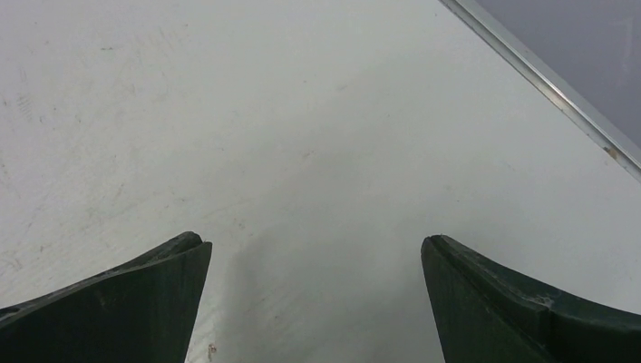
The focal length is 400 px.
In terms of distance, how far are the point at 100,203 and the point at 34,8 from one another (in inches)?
5.58

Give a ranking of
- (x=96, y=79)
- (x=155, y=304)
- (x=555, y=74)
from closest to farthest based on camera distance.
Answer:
(x=155, y=304)
(x=96, y=79)
(x=555, y=74)

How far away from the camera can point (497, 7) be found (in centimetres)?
26.2

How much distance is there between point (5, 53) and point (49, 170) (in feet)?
0.279

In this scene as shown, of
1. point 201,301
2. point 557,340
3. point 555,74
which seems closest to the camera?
point 557,340

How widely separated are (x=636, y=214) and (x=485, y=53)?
0.391 ft

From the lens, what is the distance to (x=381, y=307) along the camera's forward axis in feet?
0.589

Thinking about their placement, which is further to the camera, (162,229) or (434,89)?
(434,89)

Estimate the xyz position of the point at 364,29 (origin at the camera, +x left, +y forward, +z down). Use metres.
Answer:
(-0.027, 0.240, -0.092)

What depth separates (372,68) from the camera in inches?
9.02

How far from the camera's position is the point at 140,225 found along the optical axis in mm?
193

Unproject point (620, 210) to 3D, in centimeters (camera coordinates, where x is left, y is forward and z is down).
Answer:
(-15.4, 19.9, 1.5)

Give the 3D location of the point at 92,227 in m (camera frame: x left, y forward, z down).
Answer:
(0.112, 0.192, 0.023)

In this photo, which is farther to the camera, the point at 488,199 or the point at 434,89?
the point at 434,89

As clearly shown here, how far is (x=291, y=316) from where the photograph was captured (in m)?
0.178

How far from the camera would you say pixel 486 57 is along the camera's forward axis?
0.235 metres

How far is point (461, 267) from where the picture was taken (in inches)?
4.39

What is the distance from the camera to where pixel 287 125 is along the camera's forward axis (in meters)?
0.214

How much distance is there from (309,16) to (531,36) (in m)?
0.142

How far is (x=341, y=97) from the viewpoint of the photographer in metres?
0.221

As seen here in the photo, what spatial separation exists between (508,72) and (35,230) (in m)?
0.269

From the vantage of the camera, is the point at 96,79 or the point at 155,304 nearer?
the point at 155,304

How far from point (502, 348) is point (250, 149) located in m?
0.155
